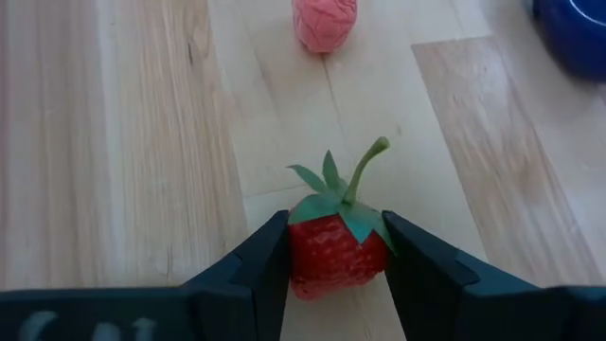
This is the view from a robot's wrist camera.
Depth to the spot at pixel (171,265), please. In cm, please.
About 9.7 cm.
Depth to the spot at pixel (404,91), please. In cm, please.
About 12.3 cm.
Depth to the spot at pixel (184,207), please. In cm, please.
About 10.2 cm.
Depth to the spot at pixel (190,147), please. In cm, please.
About 10.6 cm.
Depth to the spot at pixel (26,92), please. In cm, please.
About 10.3 cm.
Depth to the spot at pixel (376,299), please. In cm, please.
About 10.3 cm.
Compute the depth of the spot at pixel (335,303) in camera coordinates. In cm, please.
About 10.1 cm.
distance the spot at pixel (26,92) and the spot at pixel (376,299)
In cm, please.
About 13.8 cm.
